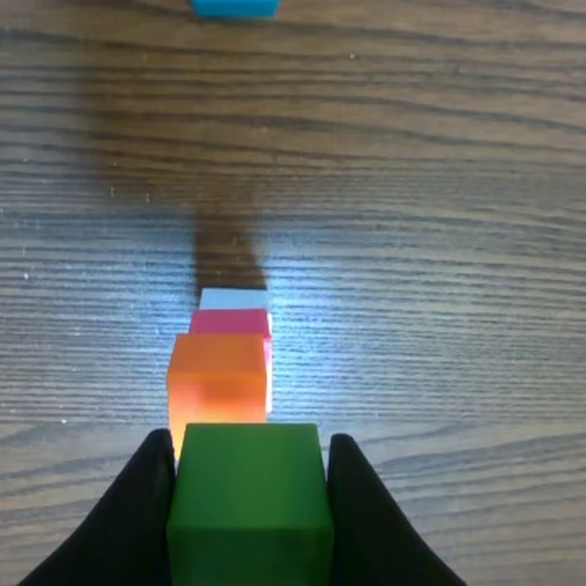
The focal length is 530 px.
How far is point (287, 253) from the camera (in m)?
0.208
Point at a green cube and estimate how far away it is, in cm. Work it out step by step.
Location: (248, 523)
Opposite edges: (173, 504), (327, 504)
Apparent size = 327 - 173 = 154 px
Actual size ≈ 2.2 cm
Distance from the camera = focal length * actual size / apparent size = 530 * 2.2 / 154 = 7.6 cm
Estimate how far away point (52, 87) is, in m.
0.187
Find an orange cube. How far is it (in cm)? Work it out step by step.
Location: (215, 373)
Opposite edges: (170, 394), (266, 394)
Apparent size = 266 - 170 = 96 px
Actual size ≈ 2.6 cm
Distance from the camera = focal length * actual size / apparent size = 530 * 2.6 / 96 = 14.4 cm
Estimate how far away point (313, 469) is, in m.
0.085
